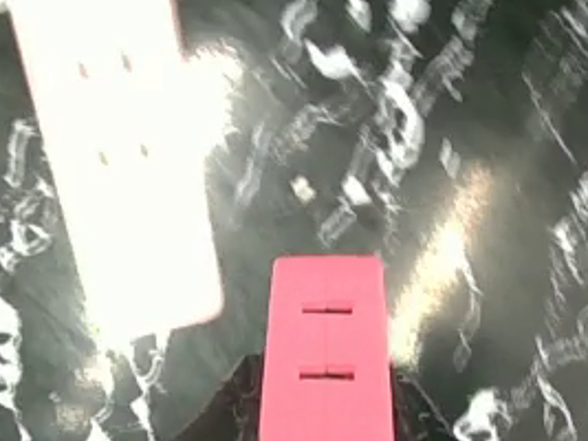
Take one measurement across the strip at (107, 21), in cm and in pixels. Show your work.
Real span ≈ 4.5 cm
Opposite edges: (18, 46), (174, 4)
Span in pixels = √((174 − 18)² + (46 − 4)²) = 162 px
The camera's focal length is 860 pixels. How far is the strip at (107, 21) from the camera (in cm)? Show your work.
Depth = focal length × real span / span in pixels = 860 × 4.5 / 162 = 23.9 cm
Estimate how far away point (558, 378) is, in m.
0.391
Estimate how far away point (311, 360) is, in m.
0.113
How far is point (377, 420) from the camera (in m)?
0.105
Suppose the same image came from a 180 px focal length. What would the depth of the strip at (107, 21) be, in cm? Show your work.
Depth = focal length × real span / span in pixels = 180 × 4.5 / 162 = 5.0 cm
